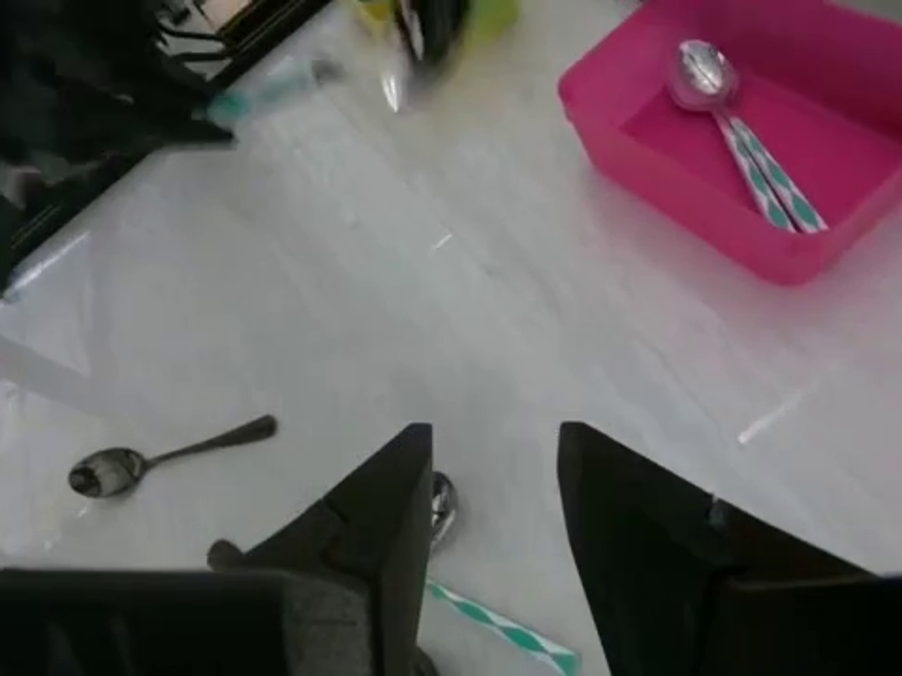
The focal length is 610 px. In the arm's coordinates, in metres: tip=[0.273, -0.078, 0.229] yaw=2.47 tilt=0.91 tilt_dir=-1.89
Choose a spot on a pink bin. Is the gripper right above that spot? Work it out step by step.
Pink bin: at (886, 85)
Spot straight below the gripper: (646, 577)
Gap right in the image ≈ 0.165 m
Gap up in the image ≈ 0.237 m
Image right, in the arm's axes = (cos(yaw), sin(yaw)) = (cos(2.47), sin(2.47)) = (-0.783, 0.622)
Image up, in the arm's axes = (-sin(yaw), cos(yaw)) = (-0.622, -0.783)
Move = gap right × image right + gap up × image up = 0.165 × (-0.783, 0.622) + 0.237 × (-0.622, -0.783) = (-0.277, -0.083) m
Target = tip + move = (0.273, -0.078) + (-0.277, -0.083) = (-0.004, -0.161) m
Length of the move = √((-0.277)² + (-0.083)²) = 0.289 m
Lined up (within 0.02 m)? 0.289 ≥ 0.02, so no
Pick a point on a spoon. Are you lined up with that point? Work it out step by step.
Spoon: at (733, 122)
Spot straight below the gripper: (646, 577)
Gap right in the image ≈ 0.094 m
Gap up in the image ≈ 0.263 m
Image right, in the arm's axes = (cos(yaw), sin(yaw)) = (cos(2.47), sin(2.47)) = (-0.783, 0.622)
Image up, in the arm's axes = (-sin(yaw), cos(yaw)) = (-0.622, -0.783)
Move = gap right × image right + gap up × image up = 0.094 × (-0.783, 0.622) + 0.263 × (-0.622, -0.783) = (-0.237, -0.147) m
Target = tip + move = (0.273, -0.078) + (-0.237, -0.147) = (0.036, -0.225) m
Length of the move = √((-0.237)² + (-0.147)²) = 0.279 m
Lined up (within 0.02 m)? 0.279 ≥ 0.02, so no
